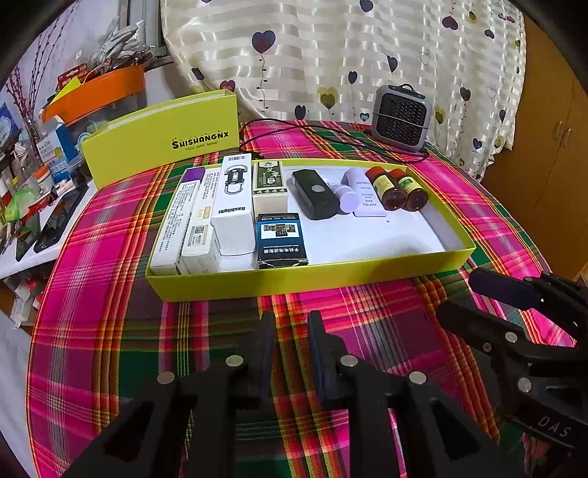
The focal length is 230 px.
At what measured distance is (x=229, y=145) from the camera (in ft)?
1.096

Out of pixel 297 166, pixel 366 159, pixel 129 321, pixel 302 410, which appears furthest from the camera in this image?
pixel 366 159

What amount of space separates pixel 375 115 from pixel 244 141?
0.272 meters

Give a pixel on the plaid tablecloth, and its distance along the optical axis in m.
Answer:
(121,279), 0.166 m

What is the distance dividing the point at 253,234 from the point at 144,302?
0.108 meters

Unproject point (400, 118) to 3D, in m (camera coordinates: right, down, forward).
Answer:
(0.219, -0.280, 0.349)

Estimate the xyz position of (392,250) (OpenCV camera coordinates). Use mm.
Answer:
(95, -7, 198)

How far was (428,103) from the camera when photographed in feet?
1.001

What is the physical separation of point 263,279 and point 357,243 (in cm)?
9.8

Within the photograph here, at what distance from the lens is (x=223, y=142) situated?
32.6 cm

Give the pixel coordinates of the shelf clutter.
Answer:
(26, 173)

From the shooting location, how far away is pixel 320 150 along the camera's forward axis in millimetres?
342

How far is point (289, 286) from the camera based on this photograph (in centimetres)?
15.9

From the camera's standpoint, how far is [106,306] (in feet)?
0.481

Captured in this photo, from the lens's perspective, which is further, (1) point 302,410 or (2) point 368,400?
(1) point 302,410

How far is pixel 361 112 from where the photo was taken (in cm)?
60.7

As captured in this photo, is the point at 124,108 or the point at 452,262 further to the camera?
the point at 124,108

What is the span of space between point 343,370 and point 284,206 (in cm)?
15.1

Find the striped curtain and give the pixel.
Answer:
(368,55)

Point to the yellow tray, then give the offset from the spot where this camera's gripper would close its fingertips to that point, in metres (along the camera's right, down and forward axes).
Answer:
(312, 278), offset (0.015, -0.021, 0.025)

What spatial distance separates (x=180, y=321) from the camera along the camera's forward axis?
0.484 feet
